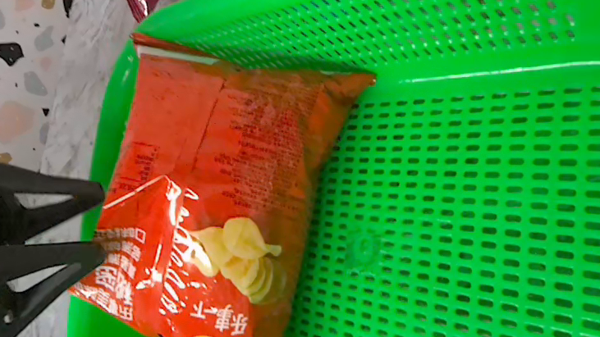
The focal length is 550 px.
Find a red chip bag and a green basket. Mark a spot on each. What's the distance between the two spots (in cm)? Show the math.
Red chip bag: at (228, 141), depth ≈ 32.7 cm
Green basket: at (535, 284), depth ≈ 26.4 cm
Difference in the image plane ≈ 16.2 cm
Depth difference = 32.7 − 26.4 = 6.3 cm
Straight-line distance = √(difference in the image plane² + depth difference²) = √(16.2² + 6.3²) = 17.4 cm
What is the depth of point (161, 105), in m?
0.354
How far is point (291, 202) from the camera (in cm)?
32.0
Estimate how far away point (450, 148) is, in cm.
30.7
